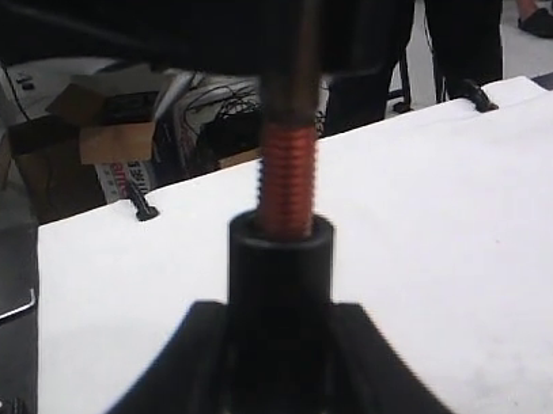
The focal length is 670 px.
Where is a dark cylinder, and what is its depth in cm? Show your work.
Position in the image: (280, 280)
Opposite edges: (230, 321), (328, 323)
Apparent size = √((328 − 230)² + (323 − 321)²) = 98 px
Actual size ≈ 1.6 cm
Depth = focal length × actual size ÷ apparent size = 670 × 1.6 ÷ 98 = 10.9 cm
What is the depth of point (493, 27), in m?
1.53
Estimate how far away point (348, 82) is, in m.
1.58
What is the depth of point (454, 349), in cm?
45.4
